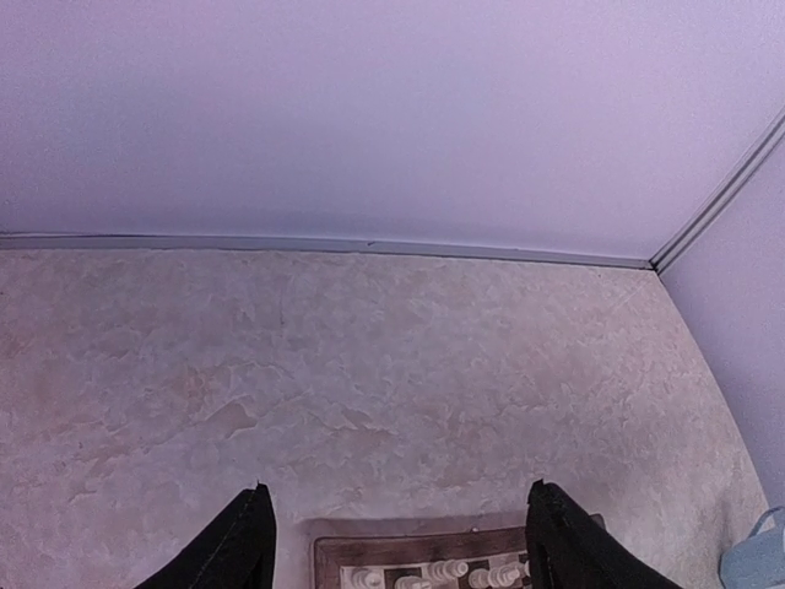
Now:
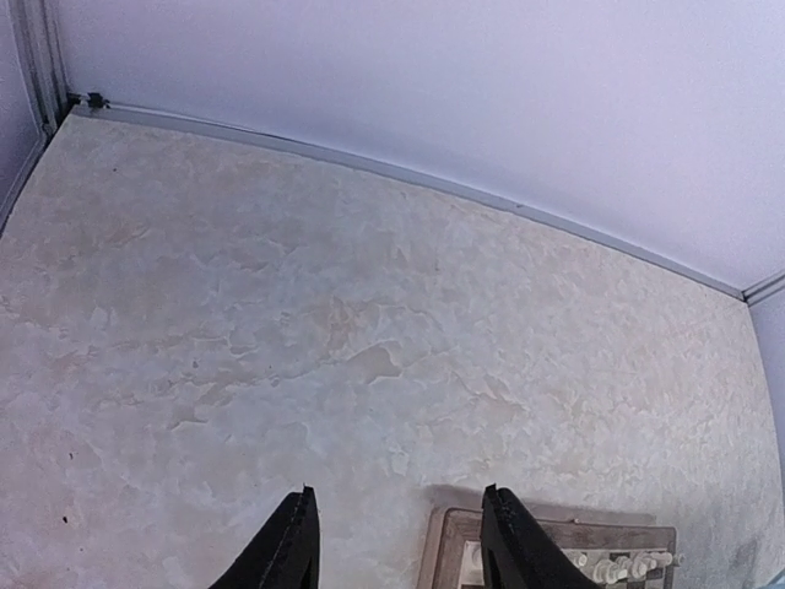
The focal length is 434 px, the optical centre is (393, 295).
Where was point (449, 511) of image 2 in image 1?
[317, 541]
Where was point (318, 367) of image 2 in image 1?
[181, 431]
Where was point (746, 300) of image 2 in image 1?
[654, 267]
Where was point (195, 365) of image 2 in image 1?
[81, 445]
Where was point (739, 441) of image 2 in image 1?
[671, 407]
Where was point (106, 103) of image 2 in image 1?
out of view
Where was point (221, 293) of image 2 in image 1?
[94, 382]
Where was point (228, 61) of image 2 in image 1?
[74, 180]
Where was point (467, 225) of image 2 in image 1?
[311, 275]
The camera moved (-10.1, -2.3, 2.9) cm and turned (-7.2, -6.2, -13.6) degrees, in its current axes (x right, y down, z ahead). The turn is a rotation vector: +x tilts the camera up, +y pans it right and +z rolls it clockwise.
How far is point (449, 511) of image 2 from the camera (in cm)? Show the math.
In image 1: (317, 541)
Lens distortion: too large to triangulate
Depth by eye: about 28.1 cm
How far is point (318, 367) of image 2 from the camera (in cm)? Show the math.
In image 1: (181, 431)
Lens distortion: too large to triangulate
Depth by eye: about 31.7 cm
